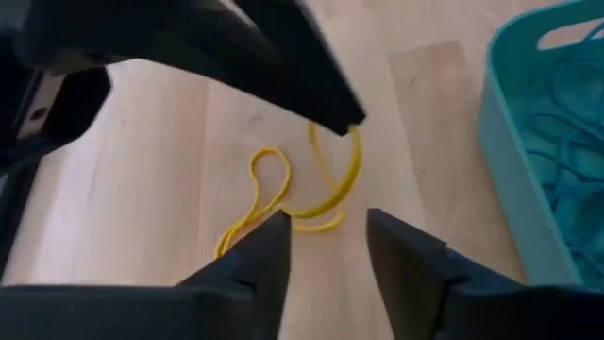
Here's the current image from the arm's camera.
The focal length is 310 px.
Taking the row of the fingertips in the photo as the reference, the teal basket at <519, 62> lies above it.
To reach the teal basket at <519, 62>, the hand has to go right.
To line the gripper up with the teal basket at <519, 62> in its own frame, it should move 10 cm right and 6 cm up.
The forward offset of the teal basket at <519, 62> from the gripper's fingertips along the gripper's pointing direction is 6 cm.
